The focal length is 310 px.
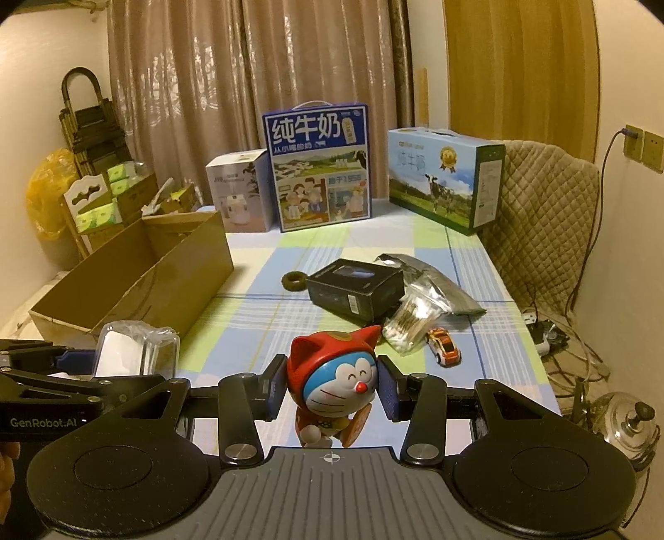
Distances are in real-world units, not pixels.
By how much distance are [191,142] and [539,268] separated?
6.247 ft

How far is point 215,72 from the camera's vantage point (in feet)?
4.464

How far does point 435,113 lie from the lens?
0.863m

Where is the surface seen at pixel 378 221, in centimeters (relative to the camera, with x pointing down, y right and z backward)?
(-15.8, 11.2, -73.3)

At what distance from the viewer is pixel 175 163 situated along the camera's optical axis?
1701 mm

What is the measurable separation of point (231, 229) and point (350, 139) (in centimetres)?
36.3

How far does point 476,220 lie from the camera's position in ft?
2.050

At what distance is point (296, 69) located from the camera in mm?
1324

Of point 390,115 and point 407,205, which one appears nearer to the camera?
point 407,205

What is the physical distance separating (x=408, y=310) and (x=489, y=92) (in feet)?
2.188

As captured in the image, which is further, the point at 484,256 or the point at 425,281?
the point at 484,256

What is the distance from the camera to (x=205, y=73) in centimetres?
135.9

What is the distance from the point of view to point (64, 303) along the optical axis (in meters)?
0.385

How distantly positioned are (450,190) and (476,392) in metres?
0.640

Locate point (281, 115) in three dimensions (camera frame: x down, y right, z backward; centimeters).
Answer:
(-35.5, -10.4, -57.0)

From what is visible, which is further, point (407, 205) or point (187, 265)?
point (407, 205)

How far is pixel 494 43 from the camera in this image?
0.537m

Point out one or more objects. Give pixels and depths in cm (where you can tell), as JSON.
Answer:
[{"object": "silver pouch", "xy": [435, 281], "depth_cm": 43.3}, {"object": "red-hooded blue cat figurine", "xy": [334, 384], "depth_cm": 11.3}, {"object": "clear plastic case", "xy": [133, 351]}]
